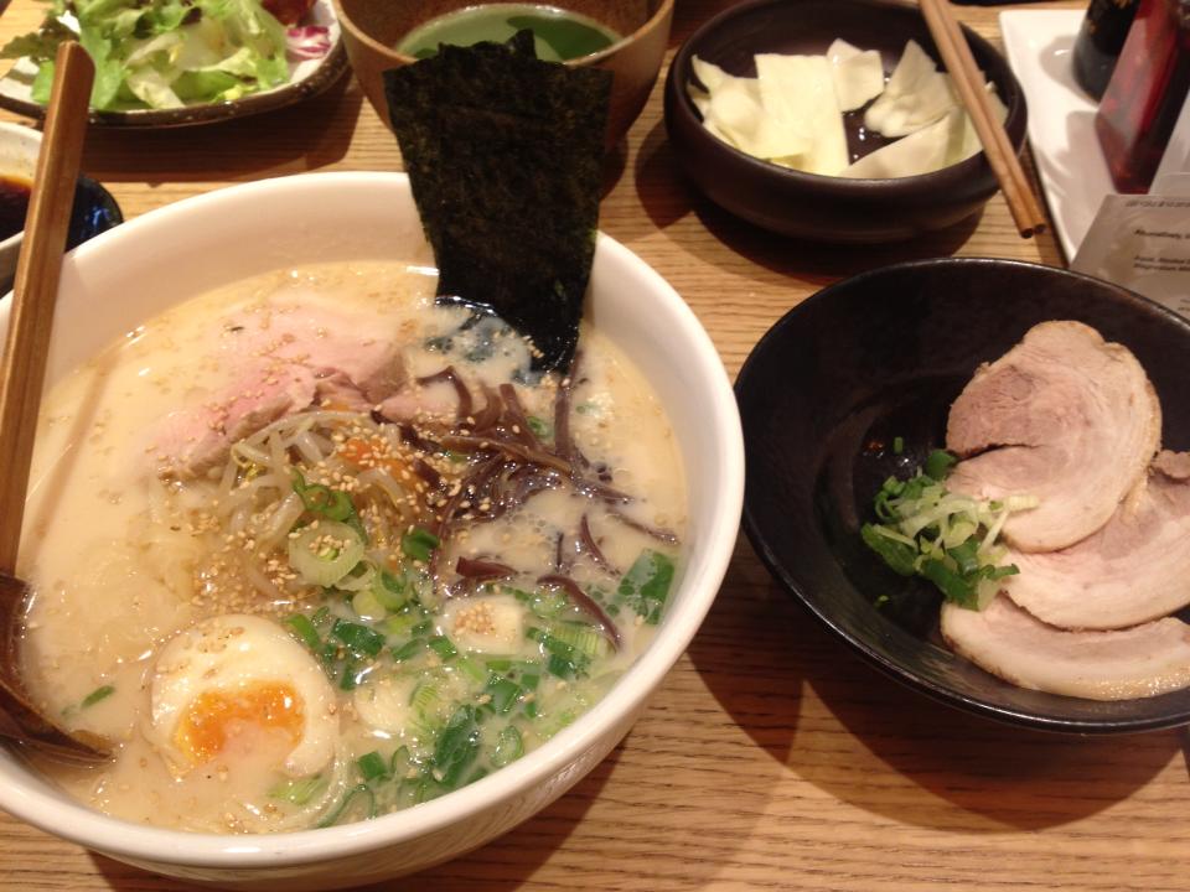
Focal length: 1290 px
**In this picture, how far from the camera is the white ceramic plate located at (x=1057, y=119)?**
~20.5 in

**Figure out whether the shredded scallion garnish located at (x=943, y=533) or the soft boiled egg located at (x=242, y=696) is nearer the camera.**
the soft boiled egg

**Distance, the white ceramic plate located at (x=1057, y=119) to the sliced roast pork located at (x=278, y=380)?**
~13.1 in

**Tell me the distance between the camera and the sliced roast pork located at (x=278, y=380).**
~15.2 in

**How wide is the soft boiled egg located at (x=242, y=696) where the fingers would close on it?**
~1.8 in

